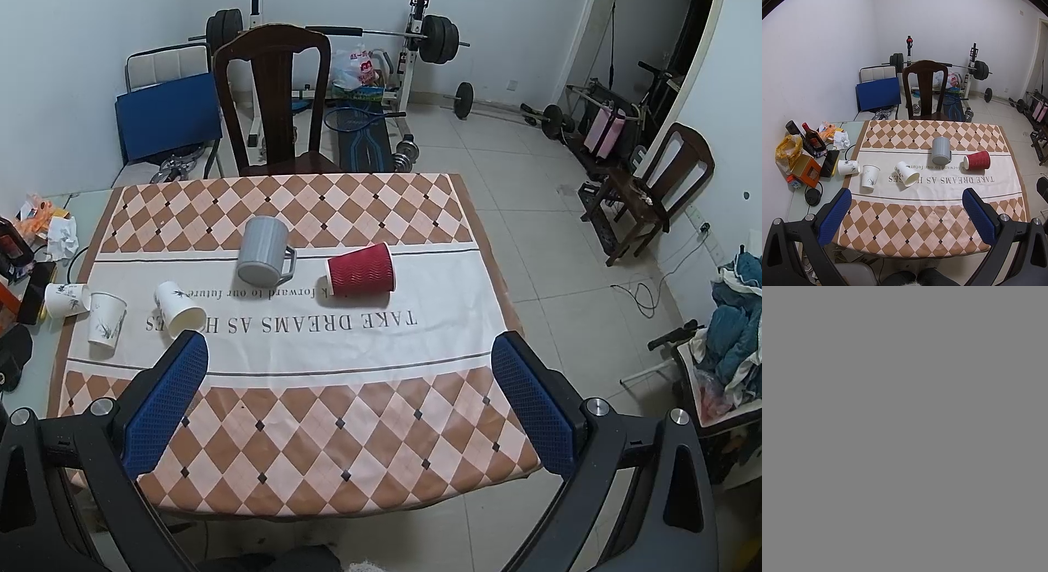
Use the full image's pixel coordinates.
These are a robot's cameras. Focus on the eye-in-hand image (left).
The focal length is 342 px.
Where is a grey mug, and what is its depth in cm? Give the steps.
Location: (264, 249)
Endpoints: (262, 288), (274, 217)
Size in the image = √((274 − 262)² + (288 − 217)²) = 72 px
Actual size ≈ 12.6 cm
Depth = focal length × actual size / size in the image = 342 × 12.6 / 72 = 59.8 cm
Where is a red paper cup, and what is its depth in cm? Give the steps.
Location: (361, 270)
Endpoints: (327, 281), (393, 266)
Size in the image = √((393 − 327)² + (281 − 266)²) = 68 px
Actual size ≈ 11.0 cm
Depth = focal length × actual size / size in the image = 342 × 11.0 / 68 = 55.3 cm
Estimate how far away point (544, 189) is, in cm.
199.3
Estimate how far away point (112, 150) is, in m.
1.12
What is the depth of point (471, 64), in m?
2.28
